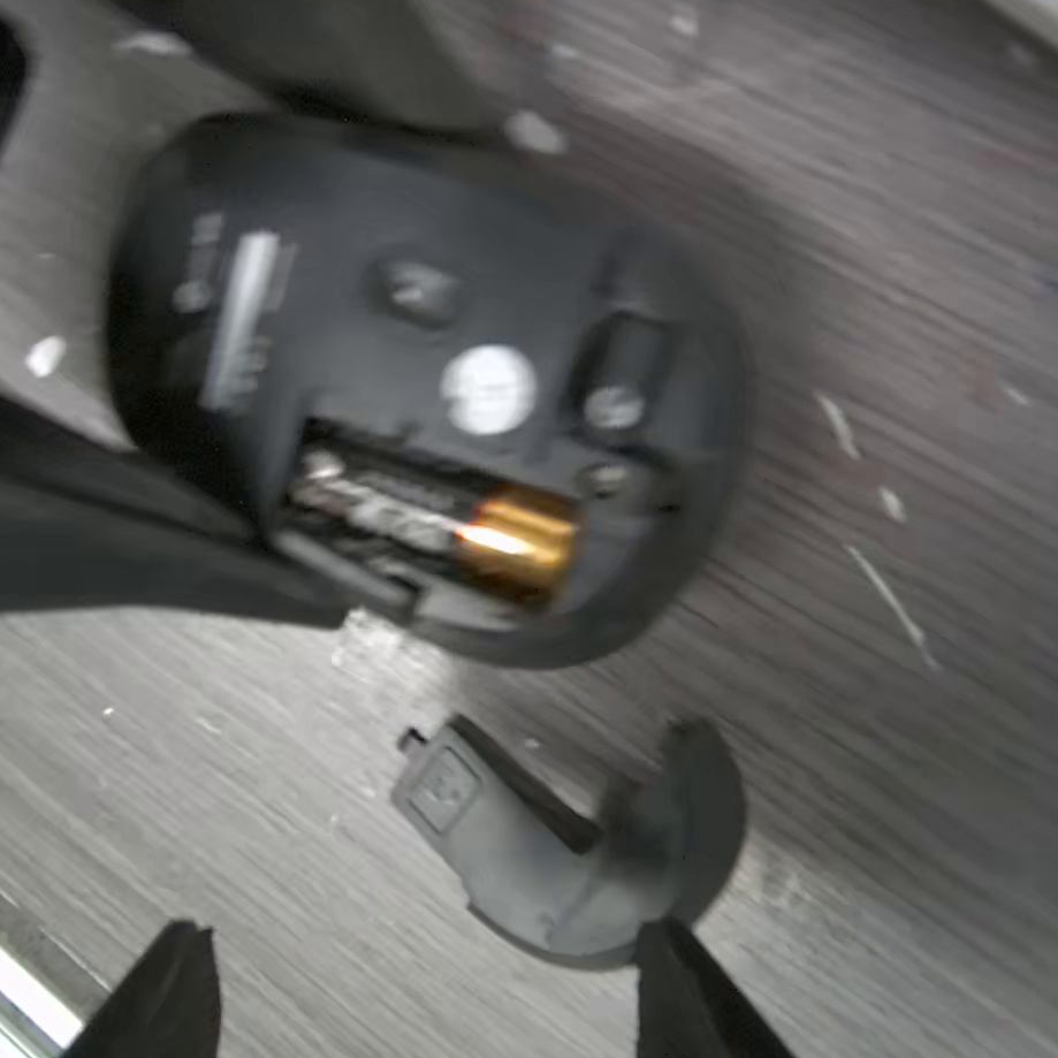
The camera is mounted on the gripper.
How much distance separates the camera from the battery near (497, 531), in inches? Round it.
4 in
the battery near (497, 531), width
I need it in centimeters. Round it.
1 cm
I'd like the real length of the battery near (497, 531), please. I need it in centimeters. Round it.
4 cm
